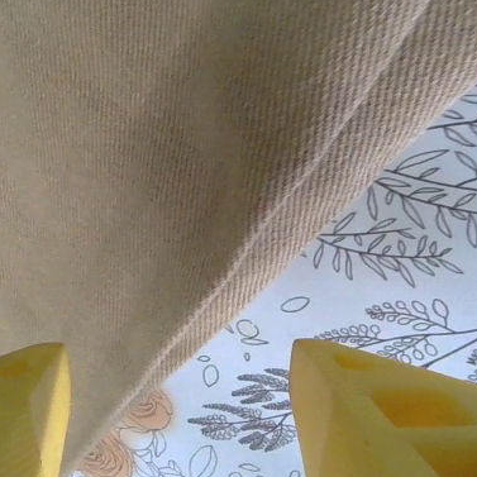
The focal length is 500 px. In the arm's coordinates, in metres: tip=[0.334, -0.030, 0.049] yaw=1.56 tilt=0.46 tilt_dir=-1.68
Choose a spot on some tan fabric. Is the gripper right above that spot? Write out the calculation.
Tan fabric: at (71, 101)
Where the gripper would land: (235, 279)
Error right in the picture ≈ -0.046 m
Error up in the picture ≈ 0.039 m
Picture right, in the arm's axes = (cos(yaw), sin(yaw)) = (cos(1.56), sin(1.56)) = (0.011, 1.000)
Picture up, in the arm's axes = (-sin(yaw), cos(yaw)) = (-1.000, 0.011)
Move = error right × picture right + error up × picture up = -0.046 × (0.011, 1.000) + 0.039 × (-1.000, 0.011) = (-0.040, -0.046) m
New position = tip + move = (0.334, -0.030) + (-0.040, -0.046) = (0.294, -0.076) m
Length of the move = √((-0.040)² + (-0.046)²) = 0.061 m
Lined up (within 0.02 m)? 0.061 ≥ 0.02, so no
